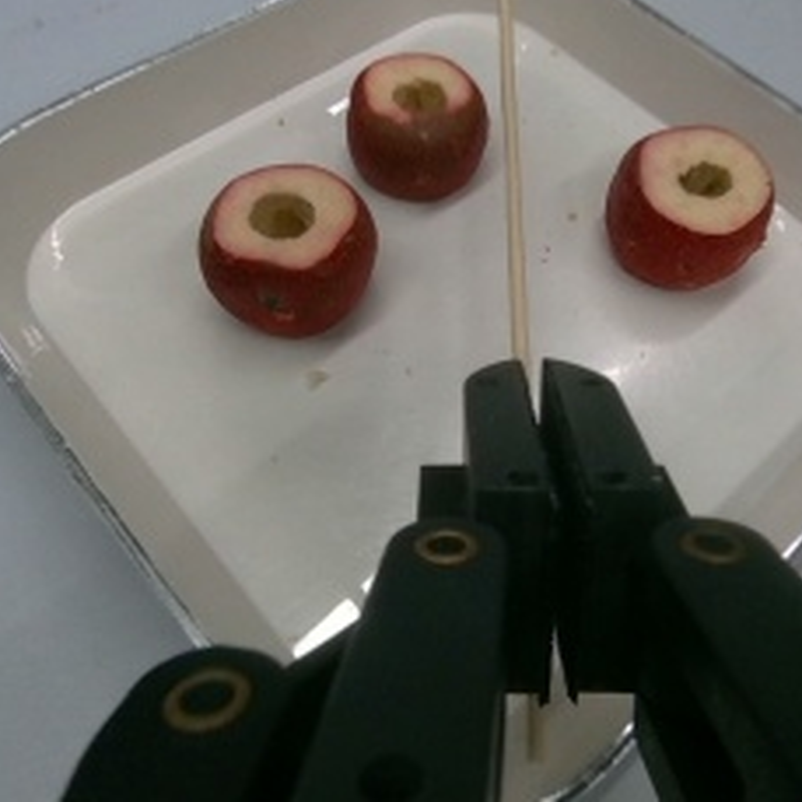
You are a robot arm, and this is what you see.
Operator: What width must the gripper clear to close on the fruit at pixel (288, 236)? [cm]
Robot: 3 centimeters
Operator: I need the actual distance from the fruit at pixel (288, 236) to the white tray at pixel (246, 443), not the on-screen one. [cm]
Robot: 4 centimeters
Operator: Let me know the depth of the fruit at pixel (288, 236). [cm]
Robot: 14 centimeters
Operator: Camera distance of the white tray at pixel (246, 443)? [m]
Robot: 0.13 meters
